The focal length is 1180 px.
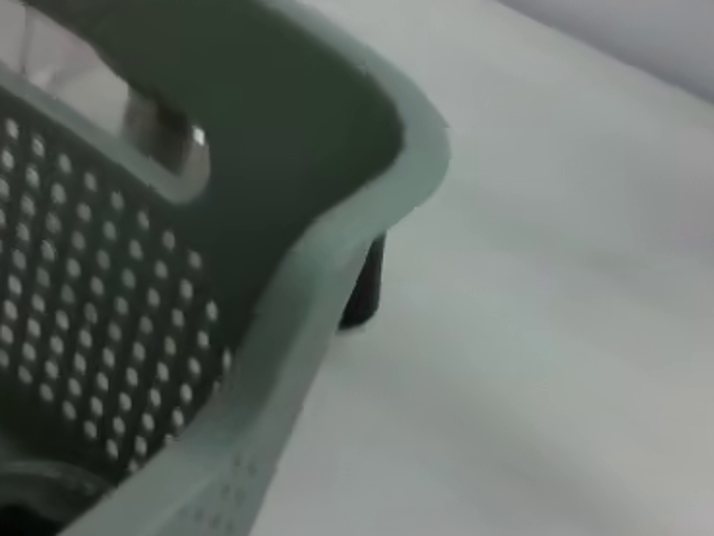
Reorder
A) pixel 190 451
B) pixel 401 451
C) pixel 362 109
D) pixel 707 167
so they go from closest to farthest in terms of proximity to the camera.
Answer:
pixel 190 451 < pixel 362 109 < pixel 401 451 < pixel 707 167

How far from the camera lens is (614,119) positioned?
73.4cm

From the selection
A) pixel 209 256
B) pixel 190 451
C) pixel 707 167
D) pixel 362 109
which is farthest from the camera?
pixel 707 167

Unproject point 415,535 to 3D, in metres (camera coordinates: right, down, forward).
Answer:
(0.021, 0.094, 0.413)

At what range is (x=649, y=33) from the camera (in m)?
0.802

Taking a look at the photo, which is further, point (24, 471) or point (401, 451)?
point (401, 451)

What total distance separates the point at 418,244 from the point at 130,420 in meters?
0.246

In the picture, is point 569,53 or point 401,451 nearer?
point 401,451

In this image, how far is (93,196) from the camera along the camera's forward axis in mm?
325

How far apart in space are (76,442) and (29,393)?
0.022 m

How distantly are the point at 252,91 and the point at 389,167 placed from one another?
5.0 cm

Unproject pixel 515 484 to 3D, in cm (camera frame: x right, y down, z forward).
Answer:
(6.0, 8.3, 44.9)

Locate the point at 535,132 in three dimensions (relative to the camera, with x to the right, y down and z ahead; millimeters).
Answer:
(101, -77, 690)

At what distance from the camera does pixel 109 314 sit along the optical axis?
335mm

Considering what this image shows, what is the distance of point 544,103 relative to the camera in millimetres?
723

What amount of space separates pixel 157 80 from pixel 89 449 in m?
0.124

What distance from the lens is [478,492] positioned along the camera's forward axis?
44.0 centimetres

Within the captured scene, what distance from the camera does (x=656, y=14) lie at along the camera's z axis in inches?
31.28

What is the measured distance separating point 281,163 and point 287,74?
2.1 cm

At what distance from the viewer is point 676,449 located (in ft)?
1.626

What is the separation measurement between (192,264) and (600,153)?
427mm

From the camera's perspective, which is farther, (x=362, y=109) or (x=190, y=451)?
(x=362, y=109)

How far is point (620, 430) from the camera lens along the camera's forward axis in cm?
49.4
